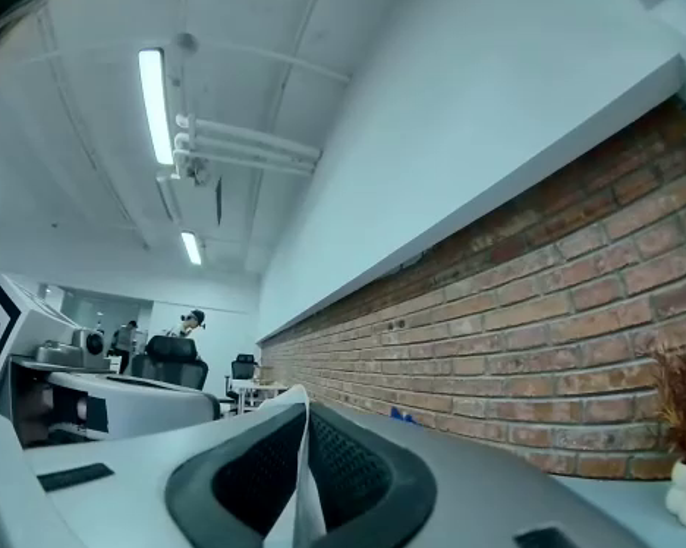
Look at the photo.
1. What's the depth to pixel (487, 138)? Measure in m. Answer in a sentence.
From the viewpoint of this photo, pixel (487, 138) is 0.494 m away.
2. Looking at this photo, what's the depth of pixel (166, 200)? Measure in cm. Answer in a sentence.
Relative to the camera, pixel (166, 200) sits at a depth of 215.7 cm.
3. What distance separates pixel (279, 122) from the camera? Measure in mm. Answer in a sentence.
In this image, the depth of pixel (279, 122) is roughly 1856 mm.
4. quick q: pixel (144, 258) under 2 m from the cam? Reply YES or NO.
NO.
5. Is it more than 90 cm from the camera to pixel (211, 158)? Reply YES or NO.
YES.
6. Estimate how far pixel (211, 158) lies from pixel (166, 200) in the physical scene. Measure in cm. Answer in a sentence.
Pixel (211, 158) lies at a distance from pixel (166, 200) of about 105.7 cm.
